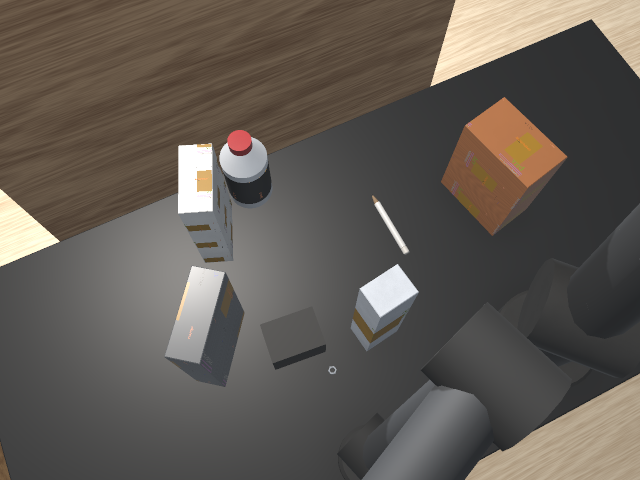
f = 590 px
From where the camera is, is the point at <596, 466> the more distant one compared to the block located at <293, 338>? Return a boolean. true
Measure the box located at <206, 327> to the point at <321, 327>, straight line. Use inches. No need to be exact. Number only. 9
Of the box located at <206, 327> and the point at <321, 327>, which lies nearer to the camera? box located at <206, 327>
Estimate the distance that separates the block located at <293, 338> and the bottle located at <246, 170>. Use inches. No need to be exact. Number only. 9
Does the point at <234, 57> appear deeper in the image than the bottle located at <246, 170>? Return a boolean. true
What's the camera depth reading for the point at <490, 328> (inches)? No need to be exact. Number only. 13
